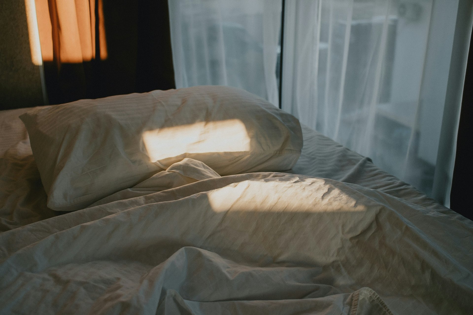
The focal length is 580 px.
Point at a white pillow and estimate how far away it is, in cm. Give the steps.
Location: (156, 139)
Edges: (33, 152), (298, 123)
Size in the image = √((298 − 33)² + (152 − 123)²) = 267 px
Real size ≈ 64.0 cm
Depth = focal length × real size ÷ size in the image = 580 × 64.0 ÷ 267 = 139.0 cm
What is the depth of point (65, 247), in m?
1.031
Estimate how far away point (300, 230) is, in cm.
108.8
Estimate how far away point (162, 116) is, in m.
1.403
